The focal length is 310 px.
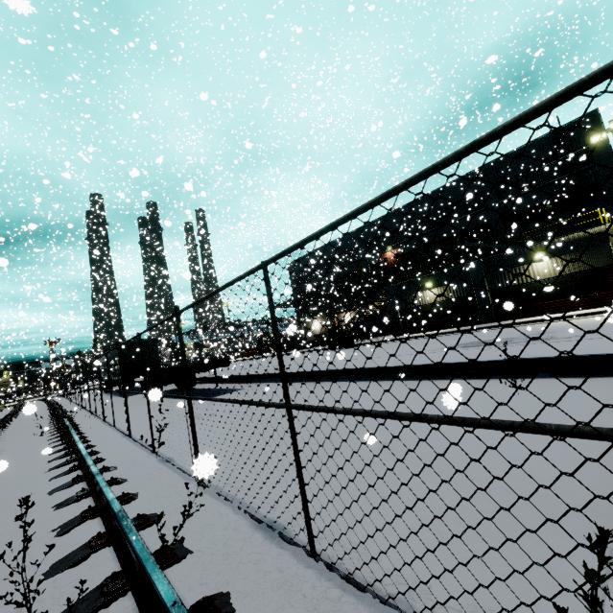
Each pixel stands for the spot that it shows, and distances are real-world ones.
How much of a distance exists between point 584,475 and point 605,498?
120 inches

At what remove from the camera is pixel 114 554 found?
95.7 inches

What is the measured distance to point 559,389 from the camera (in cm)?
587

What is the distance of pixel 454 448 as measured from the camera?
164 inches

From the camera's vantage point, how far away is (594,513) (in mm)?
2469

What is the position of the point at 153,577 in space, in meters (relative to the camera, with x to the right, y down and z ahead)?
(-0.88, 1.55, 1.76)

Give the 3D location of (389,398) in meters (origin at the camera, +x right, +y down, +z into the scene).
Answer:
(2.05, 2.30, 7.63)

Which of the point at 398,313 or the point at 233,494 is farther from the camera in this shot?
the point at 398,313

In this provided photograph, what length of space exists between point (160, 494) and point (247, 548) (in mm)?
1682

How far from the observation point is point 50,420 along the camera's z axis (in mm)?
12365

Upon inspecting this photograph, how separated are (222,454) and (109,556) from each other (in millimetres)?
2314

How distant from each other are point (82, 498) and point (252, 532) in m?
2.59

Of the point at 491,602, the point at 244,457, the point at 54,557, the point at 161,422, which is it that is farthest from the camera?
the point at 161,422

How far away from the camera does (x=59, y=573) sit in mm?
2319

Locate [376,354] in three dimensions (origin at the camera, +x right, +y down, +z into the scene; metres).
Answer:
(4.07, 2.80, 17.79)

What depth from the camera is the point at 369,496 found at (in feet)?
9.02

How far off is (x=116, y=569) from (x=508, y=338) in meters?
15.8

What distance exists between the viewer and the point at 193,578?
6.44ft

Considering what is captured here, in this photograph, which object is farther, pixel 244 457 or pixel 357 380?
pixel 357 380

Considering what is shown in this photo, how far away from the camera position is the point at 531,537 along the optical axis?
6.39 ft

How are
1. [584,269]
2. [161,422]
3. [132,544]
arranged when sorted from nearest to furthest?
1. [132,544]
2. [161,422]
3. [584,269]

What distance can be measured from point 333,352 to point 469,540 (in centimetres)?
2508

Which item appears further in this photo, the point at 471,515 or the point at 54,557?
the point at 54,557
